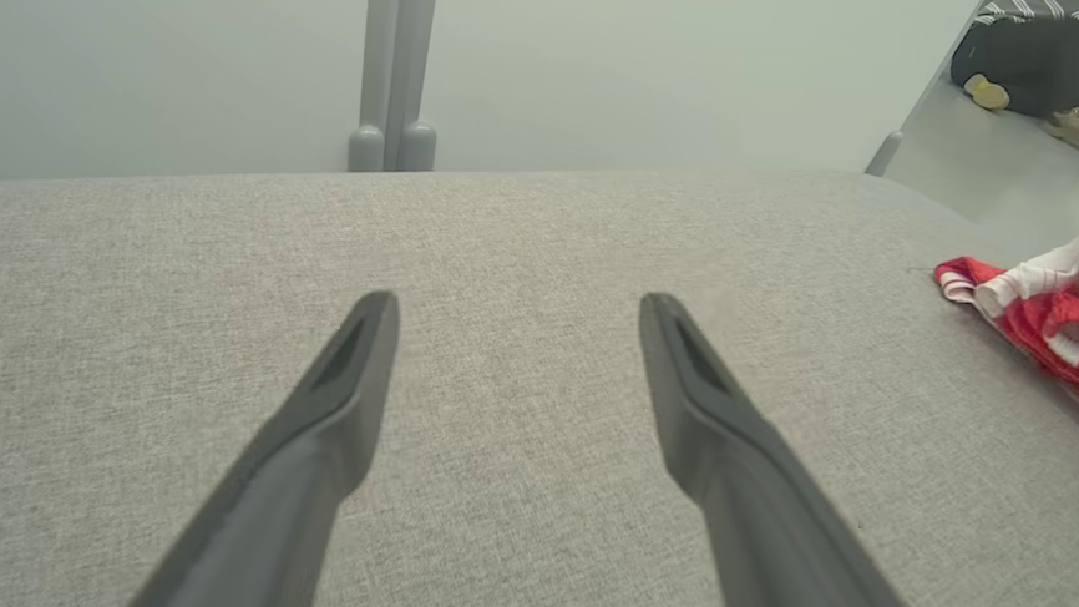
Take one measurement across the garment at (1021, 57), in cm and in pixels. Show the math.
Actual size: about 35.5 cm
Edge pixels: (1021, 23), (1021, 112)
Size in pixels = 112 - 23 = 89 px
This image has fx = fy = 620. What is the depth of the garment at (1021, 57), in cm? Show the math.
Depth = focal length * actual size / size in pixels = 620 * 35.5 / 89 = 247.3 cm
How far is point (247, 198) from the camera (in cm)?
29.3
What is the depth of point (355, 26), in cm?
56.4
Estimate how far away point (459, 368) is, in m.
0.228
